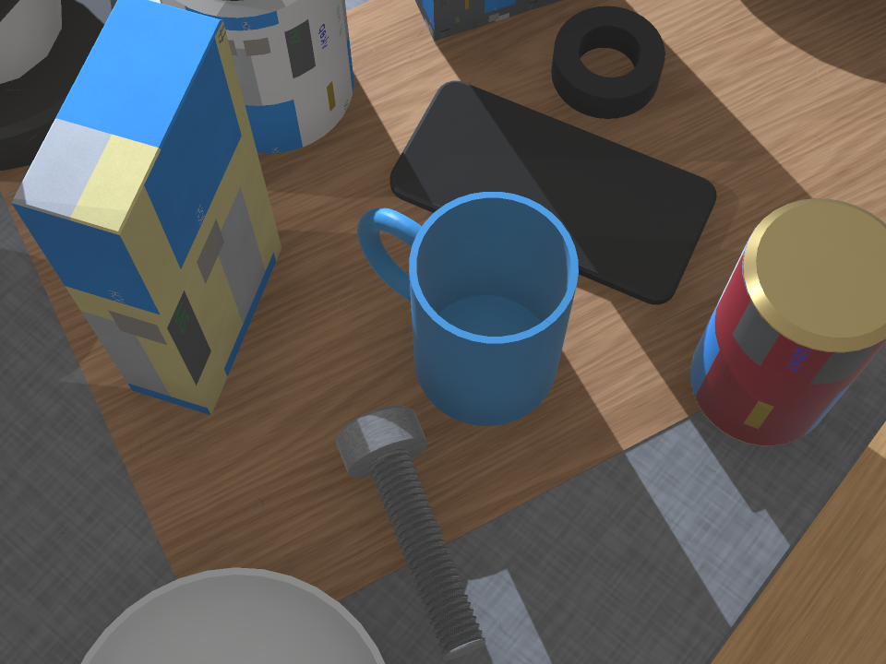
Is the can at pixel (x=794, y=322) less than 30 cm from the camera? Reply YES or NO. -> NO
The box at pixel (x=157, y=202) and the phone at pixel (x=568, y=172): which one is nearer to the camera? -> the box
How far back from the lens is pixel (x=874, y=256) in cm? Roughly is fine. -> about 49 cm
